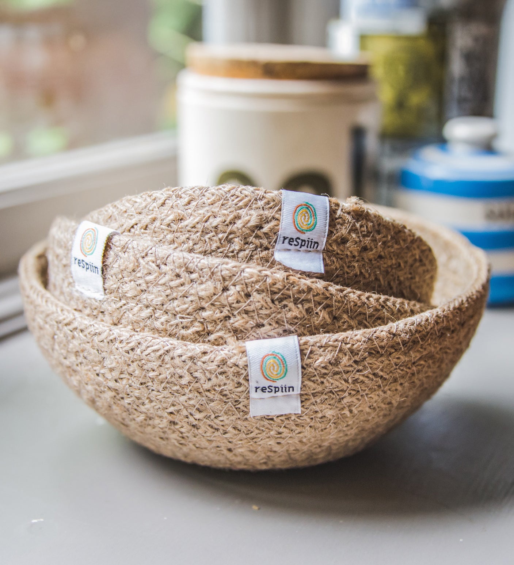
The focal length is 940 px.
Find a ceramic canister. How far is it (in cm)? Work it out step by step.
Pixel: (275, 118)
Edges: (179, 105), (375, 132)
Apparent size = √((375 - 179)² + (132 - 105)²) = 198 px
Real size ≈ 12.1 cm
Depth = focal length · real size / apparent size = 940 · 12.1 / 198 = 57.4 cm
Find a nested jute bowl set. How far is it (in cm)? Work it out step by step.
Pixel: (247, 296)
Edges: (26, 317), (477, 324)
Apparent size = √((477 - 26)² + (324 - 317)²) = 451 px
Real size ≈ 17.4 cm
Depth = focal length · real size / apparent size = 940 · 17.4 / 451 = 36.3 cm
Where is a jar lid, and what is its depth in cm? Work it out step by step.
Pixel: (270, 61)
Edges: (186, 56), (367, 68)
Apparent size = √((367 - 186)² + (68 - 56)²) = 181 px
Real size ≈ 11.1 cm
Depth = focal length · real size / apparent size = 940 · 11.1 / 181 = 57.6 cm
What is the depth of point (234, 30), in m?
0.719
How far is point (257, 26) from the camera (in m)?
0.731
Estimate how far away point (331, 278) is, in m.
0.367
